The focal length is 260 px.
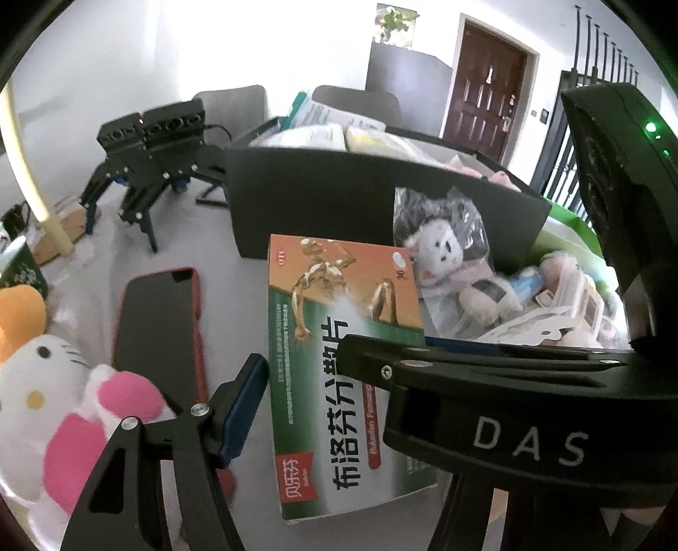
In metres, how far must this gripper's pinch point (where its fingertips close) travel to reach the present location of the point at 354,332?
0.020

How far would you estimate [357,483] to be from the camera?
0.088 m

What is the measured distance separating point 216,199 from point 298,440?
345mm

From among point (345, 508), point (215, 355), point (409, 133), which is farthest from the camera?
point (409, 133)

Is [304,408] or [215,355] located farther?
[215,355]

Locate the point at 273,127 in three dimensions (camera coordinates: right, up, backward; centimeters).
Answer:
(-8.6, 21.7, -29.6)

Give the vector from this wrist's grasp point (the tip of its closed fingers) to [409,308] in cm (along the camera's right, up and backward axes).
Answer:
(3.8, 2.4, -0.2)

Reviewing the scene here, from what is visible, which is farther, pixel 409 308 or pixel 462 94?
pixel 462 94

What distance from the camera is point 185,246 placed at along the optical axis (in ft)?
0.811

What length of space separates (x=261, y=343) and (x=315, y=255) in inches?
3.40

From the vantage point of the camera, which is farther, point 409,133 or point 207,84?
point 207,84

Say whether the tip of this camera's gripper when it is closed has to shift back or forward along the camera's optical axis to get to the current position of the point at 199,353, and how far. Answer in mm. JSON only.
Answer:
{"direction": "forward", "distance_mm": 33}

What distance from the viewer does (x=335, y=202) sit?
20.6 cm

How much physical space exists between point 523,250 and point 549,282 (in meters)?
0.059

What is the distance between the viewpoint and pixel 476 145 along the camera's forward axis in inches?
90.94

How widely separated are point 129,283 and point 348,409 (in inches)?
8.94

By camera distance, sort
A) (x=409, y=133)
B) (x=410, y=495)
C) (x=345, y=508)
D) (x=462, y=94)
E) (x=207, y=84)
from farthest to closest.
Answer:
(x=462, y=94) > (x=207, y=84) > (x=409, y=133) > (x=410, y=495) > (x=345, y=508)

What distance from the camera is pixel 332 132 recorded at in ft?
0.722

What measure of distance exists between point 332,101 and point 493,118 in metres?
2.377

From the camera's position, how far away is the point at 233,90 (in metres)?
0.871

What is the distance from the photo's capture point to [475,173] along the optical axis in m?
0.258

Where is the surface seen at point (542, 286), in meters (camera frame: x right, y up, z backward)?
(0.235, 0.003, -0.229)

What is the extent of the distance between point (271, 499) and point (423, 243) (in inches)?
8.27

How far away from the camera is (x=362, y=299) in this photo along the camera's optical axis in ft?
0.420

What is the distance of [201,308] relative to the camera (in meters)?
0.195

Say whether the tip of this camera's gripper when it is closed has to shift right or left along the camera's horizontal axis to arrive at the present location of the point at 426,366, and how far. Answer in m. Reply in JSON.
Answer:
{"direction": "right", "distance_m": 0.024}

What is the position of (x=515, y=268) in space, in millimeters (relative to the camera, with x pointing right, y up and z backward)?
(201, 23, -243)
